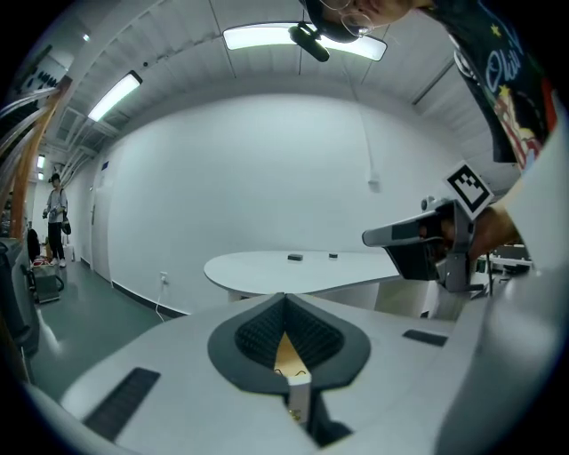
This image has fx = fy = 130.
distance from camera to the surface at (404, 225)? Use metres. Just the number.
0.129
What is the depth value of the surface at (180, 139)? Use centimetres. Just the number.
99.2
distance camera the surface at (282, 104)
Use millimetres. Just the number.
973
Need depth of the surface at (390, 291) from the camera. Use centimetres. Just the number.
54.7
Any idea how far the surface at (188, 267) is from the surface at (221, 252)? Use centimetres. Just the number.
35.4
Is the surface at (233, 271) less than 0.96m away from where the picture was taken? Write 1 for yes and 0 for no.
1
